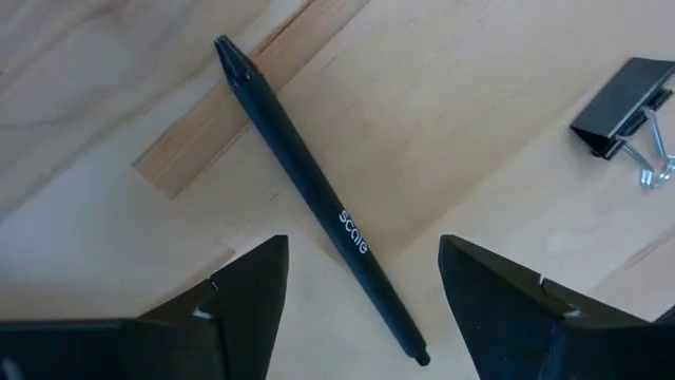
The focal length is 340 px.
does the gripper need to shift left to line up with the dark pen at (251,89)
yes
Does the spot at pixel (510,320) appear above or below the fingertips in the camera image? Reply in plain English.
The spot at pixel (510,320) appears below the fingertips in the camera image.
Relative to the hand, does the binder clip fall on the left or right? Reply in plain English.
The binder clip lies to the gripper's right.
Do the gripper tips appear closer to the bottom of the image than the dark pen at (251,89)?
Yes.
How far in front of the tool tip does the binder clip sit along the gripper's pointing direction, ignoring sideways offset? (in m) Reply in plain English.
The approach-axis offset between the TCP and the binder clip is 0.033m.
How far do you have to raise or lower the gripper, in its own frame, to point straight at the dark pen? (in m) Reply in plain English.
To bring the jaws onto the dark pen vertically in the wrist view, the gripper should travel 0.050m up.
